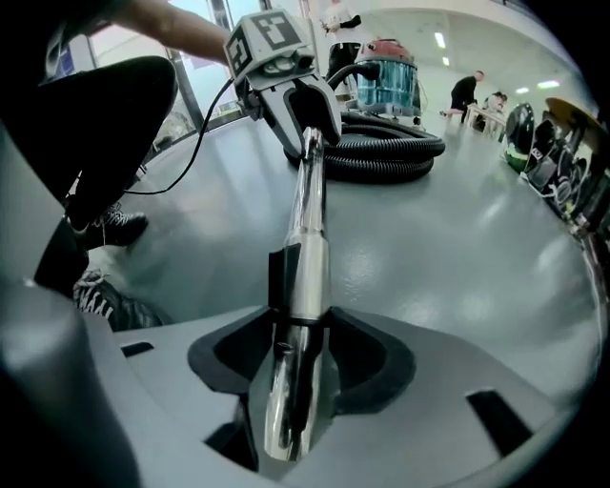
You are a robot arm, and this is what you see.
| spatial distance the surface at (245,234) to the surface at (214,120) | 2.58m |
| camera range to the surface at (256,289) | 0.15m |
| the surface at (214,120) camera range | 1.61m |
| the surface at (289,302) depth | 0.09m |
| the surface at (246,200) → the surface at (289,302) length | 0.22m |
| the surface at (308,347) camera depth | 0.08m |
